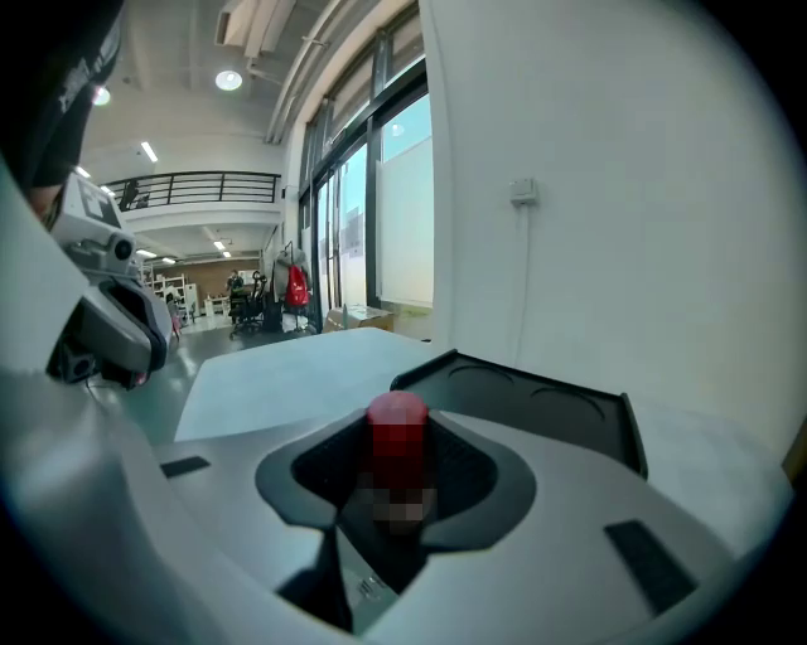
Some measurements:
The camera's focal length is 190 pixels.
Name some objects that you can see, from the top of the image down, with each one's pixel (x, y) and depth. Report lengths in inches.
- red bag: [296, 294], 98.2 in
- black office chair: [246, 305], 134.5 in
- cardboard box: [358, 316], 47.3 in

